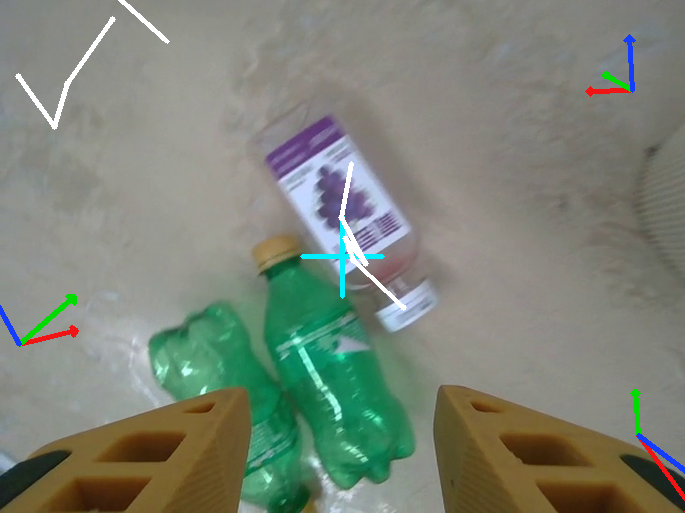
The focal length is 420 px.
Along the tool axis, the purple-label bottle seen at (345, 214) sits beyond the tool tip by 7 inches.
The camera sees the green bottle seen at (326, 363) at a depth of 10 inches.
